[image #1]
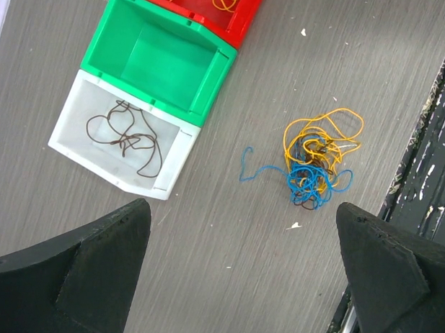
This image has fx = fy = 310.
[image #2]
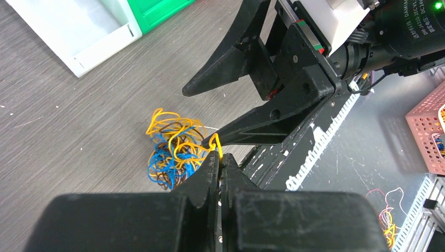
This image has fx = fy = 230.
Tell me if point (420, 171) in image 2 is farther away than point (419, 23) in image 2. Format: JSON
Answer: {"answer": true}
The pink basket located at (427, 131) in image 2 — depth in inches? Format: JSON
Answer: {"answer_in": 23.9}
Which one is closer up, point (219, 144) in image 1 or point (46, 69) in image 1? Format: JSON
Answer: {"answer": "point (219, 144) in image 1"}
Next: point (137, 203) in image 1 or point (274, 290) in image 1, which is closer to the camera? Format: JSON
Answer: {"answer": "point (137, 203) in image 1"}
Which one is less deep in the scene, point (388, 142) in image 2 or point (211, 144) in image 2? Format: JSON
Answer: {"answer": "point (211, 144) in image 2"}
